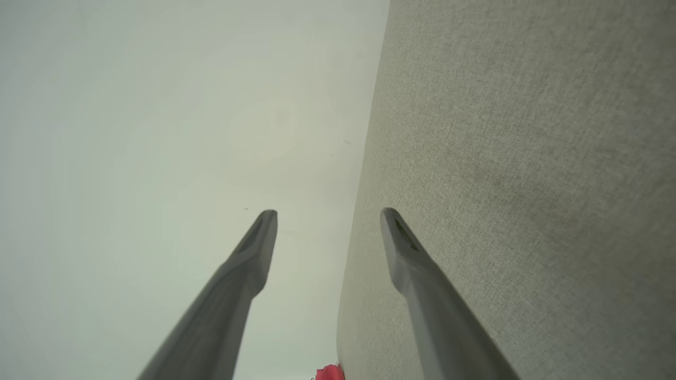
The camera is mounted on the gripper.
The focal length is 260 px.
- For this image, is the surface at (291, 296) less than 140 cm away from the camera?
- Yes.
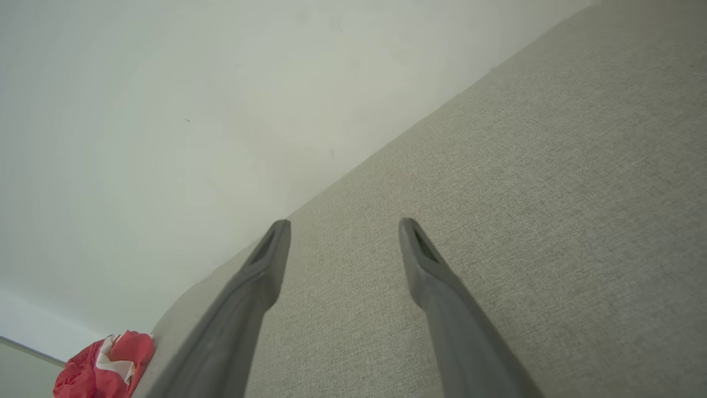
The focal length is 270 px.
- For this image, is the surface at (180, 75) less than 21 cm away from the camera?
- No.
